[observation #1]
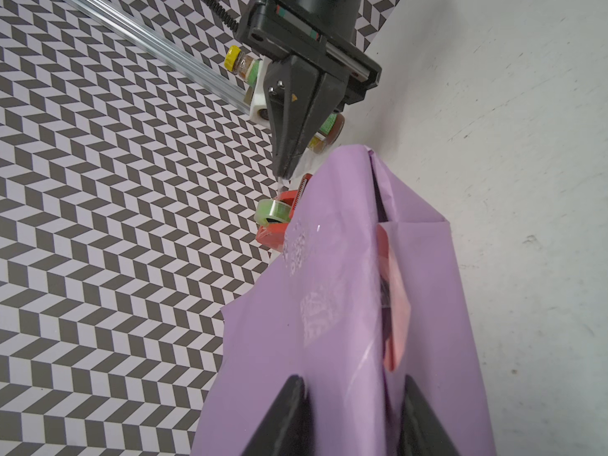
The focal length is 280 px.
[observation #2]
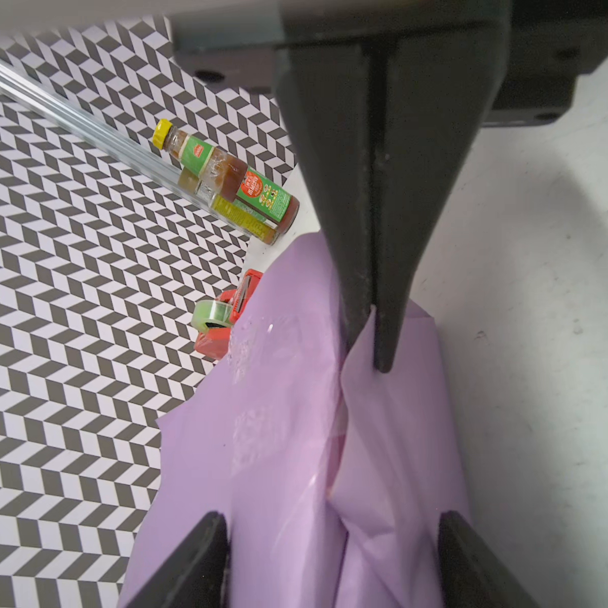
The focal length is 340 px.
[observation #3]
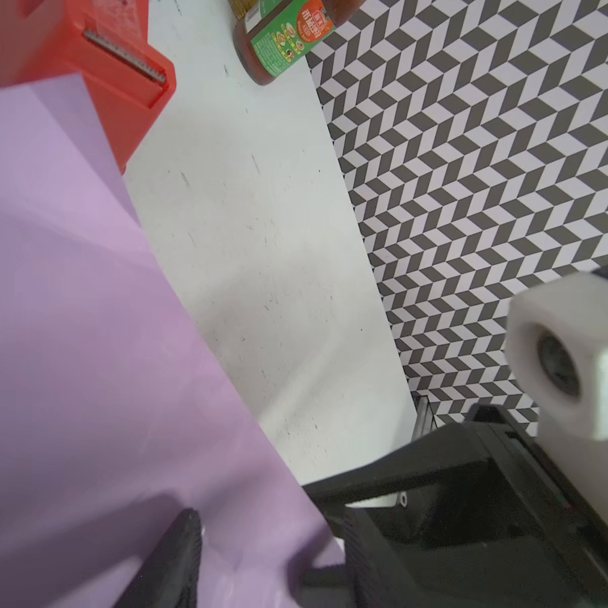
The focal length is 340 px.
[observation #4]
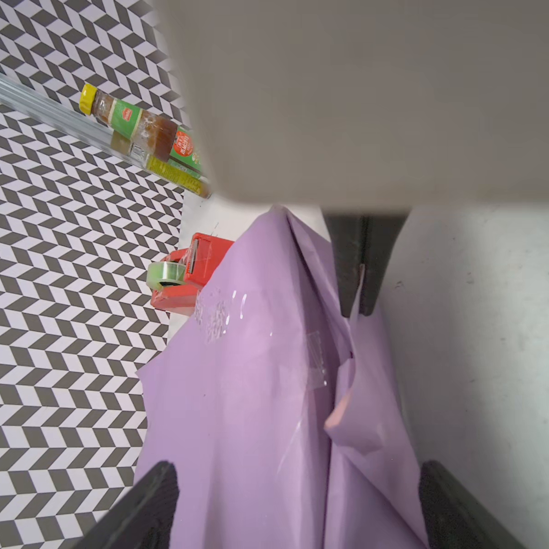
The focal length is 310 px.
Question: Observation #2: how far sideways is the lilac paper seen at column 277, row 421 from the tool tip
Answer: 1.1 cm to the left.

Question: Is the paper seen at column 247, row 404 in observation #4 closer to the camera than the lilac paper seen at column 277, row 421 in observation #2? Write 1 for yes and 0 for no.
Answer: 0

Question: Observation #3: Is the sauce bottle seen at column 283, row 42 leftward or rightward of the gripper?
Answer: Right.

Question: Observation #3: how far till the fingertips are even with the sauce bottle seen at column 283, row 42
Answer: 33.2 cm.

